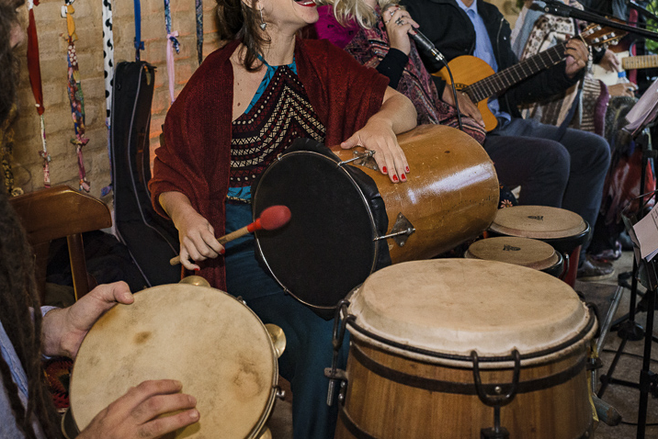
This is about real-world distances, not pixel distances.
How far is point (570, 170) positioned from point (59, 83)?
2652 millimetres

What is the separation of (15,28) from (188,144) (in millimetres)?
1078

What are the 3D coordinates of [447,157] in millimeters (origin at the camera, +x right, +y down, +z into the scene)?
(334, -176, 2024)

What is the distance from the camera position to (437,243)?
1.99 metres

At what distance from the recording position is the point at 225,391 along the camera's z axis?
141 cm

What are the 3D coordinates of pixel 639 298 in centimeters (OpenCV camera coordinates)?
(168, 43, 394)

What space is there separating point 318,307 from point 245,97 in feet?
2.59

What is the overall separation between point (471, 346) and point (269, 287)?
926 millimetres

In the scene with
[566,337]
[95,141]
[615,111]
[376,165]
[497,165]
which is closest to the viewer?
[566,337]

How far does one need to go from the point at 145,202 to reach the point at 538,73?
2561 millimetres

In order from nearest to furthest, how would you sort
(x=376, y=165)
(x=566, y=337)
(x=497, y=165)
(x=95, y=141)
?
(x=566, y=337)
(x=376, y=165)
(x=95, y=141)
(x=497, y=165)

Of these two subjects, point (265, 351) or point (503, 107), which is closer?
point (265, 351)

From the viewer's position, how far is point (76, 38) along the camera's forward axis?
2556 millimetres

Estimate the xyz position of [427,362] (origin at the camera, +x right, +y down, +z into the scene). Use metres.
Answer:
(0.18, 0.27, 1.33)

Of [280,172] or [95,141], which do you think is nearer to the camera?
[280,172]

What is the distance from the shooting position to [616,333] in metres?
3.34

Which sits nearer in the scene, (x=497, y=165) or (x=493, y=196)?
(x=493, y=196)

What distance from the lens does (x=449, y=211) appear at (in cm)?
198

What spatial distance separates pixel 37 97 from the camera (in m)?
2.39

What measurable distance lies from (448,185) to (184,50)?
5.25 ft

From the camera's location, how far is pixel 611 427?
2627mm

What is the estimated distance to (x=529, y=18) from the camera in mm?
4371

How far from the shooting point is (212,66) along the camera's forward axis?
2323 millimetres
